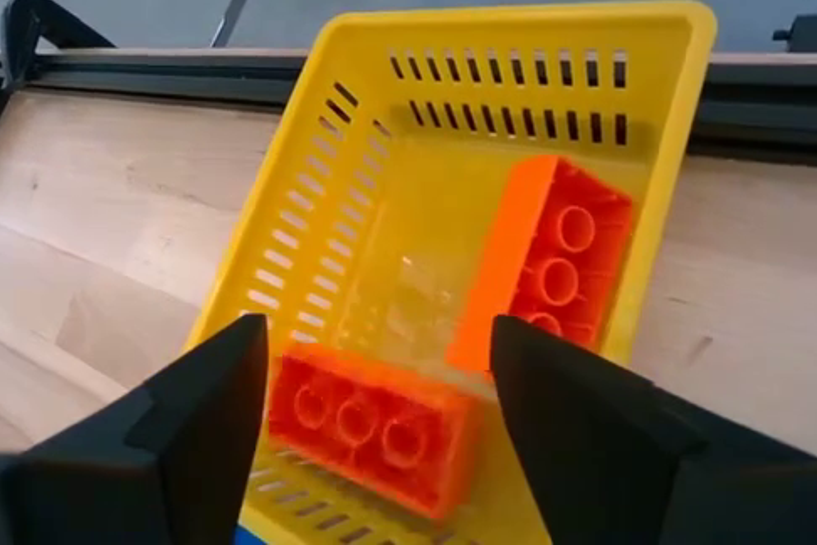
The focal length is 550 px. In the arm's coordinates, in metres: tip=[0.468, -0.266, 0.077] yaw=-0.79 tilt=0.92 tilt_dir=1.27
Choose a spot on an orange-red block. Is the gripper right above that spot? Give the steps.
Orange-red block: pixel (372, 419)
Going straight down, the gripper lands at: (499, 383)
Error right in the picture ≈ -0.026 m
Error up in the picture ≈ -0.012 m
Picture right, in the arm's axes = (cos(yaw), sin(yaw)) = (cos(-0.79), sin(-0.79)) = (0.704, -0.710)
Picture up, in the arm's axes = (-sin(yaw), cos(yaw)) = (0.710, 0.704)
Move = error right × picture right + error up × picture up = -0.026 × (0.704, -0.710) + (-0.012) × (0.710, 0.704) = (-0.027, 0.010) m
Target = tip + move = (0.468, -0.266) + (-0.027, 0.010) = (0.441, -0.256) m
Length of the move = √((-0.027)² + 0.010²) = 0.029 m
Lined up (within 0.02 m)? 0.029 ≥ 0.02, so no
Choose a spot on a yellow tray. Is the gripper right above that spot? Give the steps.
Yellow tray: pixel (442, 93)
Going straight down, the gripper lands at: (499, 383)
Error right in the picture ≈ 0.000 m
Error up in the picture ≈ 0.093 m
Picture right, in the arm's axes = (cos(yaw), sin(yaw)) = (cos(-0.79), sin(-0.79)) = (0.704, -0.710)
Picture up, in the arm's axes = (-sin(yaw), cos(yaw)) = (0.710, 0.704)
Move = error right × picture right + error up × picture up = 0.000 × (0.704, -0.710) + 0.093 × (0.710, 0.704) = (0.066, 0.065) m
Target = tip + move = (0.468, -0.266) + (0.066, 0.065) = (0.534, -0.201) m
Length of the move = √(0.066² + 0.065²) = 0.093 m
Lined up (within 0.02 m)? 0.093 ≥ 0.02, so no
